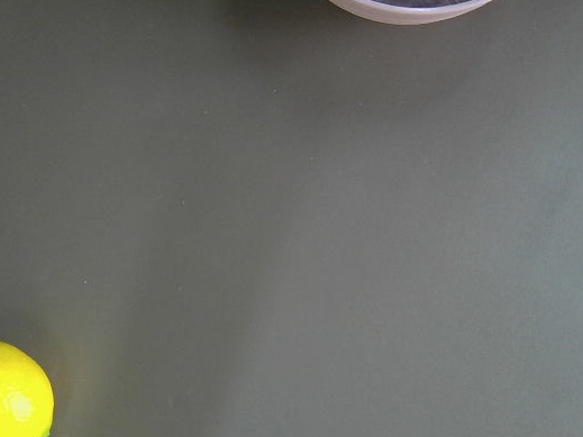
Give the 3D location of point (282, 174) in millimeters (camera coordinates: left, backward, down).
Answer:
(7, -387, -33)

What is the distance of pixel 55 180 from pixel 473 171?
31.2 centimetres

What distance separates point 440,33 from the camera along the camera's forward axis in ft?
1.247

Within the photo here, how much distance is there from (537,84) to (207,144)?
250mm

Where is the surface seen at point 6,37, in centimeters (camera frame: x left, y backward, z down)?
(21.4, -39.5, -13.6)

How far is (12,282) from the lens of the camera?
1.305ft

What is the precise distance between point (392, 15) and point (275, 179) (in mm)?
143

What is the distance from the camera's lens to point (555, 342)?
38.0cm

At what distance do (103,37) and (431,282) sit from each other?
306 millimetres

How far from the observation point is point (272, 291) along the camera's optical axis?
38.9cm

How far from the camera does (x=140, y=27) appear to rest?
1.280 feet

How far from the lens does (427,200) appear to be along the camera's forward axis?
15.07 inches

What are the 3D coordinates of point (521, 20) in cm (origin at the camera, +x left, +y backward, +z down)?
(-17.1, -37.7, -14.7)

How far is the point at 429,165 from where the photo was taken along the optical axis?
0.382m

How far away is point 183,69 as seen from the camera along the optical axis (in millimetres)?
389

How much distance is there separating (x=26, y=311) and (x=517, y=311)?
366 mm

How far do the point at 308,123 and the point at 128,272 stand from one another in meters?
0.174

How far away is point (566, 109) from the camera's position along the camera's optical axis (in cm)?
37.7
